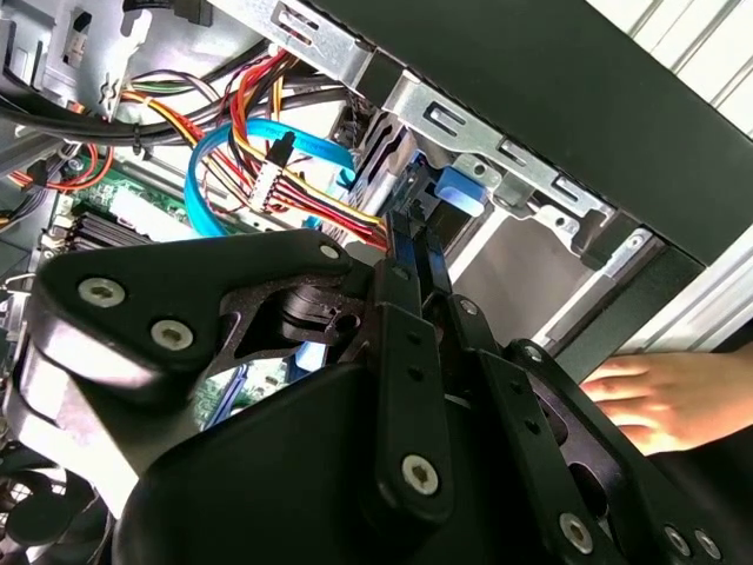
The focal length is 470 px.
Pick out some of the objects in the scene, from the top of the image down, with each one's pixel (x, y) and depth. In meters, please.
black cable: [291, 81]; 0.211 m
black cable: [42, 104]; 0.201 m
black cable: [204, 115]; 0.232 m
black cable: [74, 127]; 0.215 m
red and yellow wires: [88, 178]; 0.279 m
red and yellow wires: [292, 191]; 0.148 m
green circuit board: [100, 197]; 0.295 m
green circuit board: [264, 378]; 0.381 m
blue flat cable: [238, 380]; 0.380 m
black cooling fan: [50, 514]; 0.316 m

